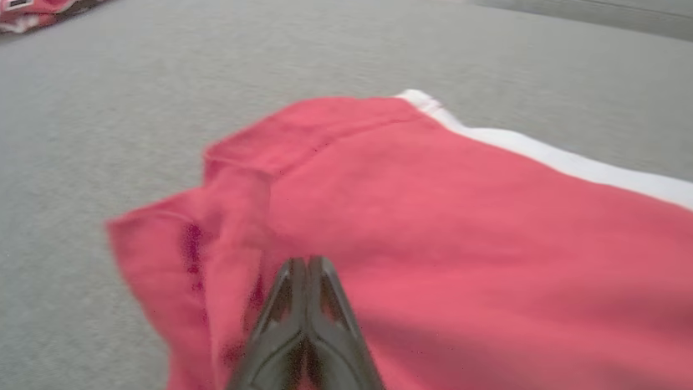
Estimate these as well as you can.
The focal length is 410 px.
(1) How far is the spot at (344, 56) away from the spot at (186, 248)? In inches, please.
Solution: 7.4in.
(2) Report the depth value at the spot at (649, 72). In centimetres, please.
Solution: 24.6cm.
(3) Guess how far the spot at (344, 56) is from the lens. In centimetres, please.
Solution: 26.5cm.
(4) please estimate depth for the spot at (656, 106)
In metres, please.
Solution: 0.218m.
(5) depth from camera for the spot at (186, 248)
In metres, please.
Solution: 0.111m.
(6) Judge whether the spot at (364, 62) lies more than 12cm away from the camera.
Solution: Yep.
